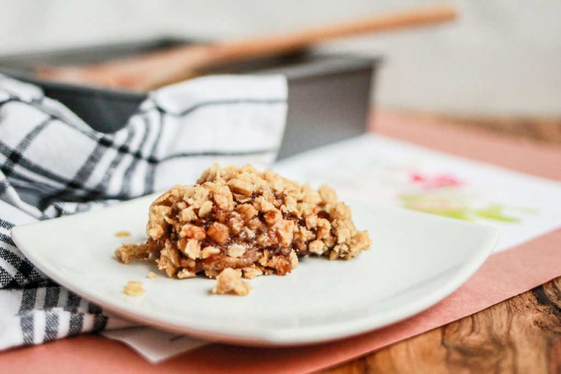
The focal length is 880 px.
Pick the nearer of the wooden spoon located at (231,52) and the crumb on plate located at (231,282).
the crumb on plate
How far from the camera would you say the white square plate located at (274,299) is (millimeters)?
318 millimeters
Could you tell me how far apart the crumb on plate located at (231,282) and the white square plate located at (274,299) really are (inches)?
0.7 inches
